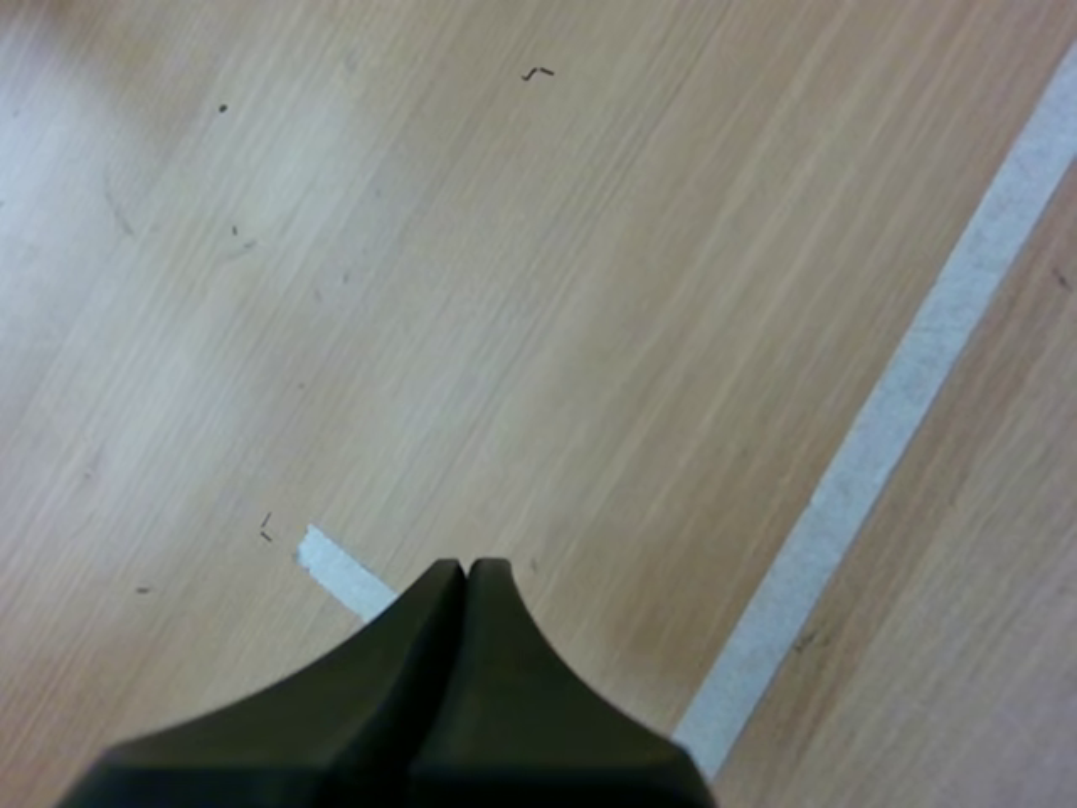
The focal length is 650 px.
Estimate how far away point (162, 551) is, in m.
0.205
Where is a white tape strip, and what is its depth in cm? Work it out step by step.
Location: (1030, 175)
Edge pixels: (870, 397), (918, 425)
Size in the image = √((918 - 870)² + (425 - 397)²) = 56 px
True size ≈ 1.2 cm
Distance from the camera = focal length × true size / size in the image = 650 × 1.2 / 56 = 13.9 cm
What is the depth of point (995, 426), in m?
0.139
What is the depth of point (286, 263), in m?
0.208
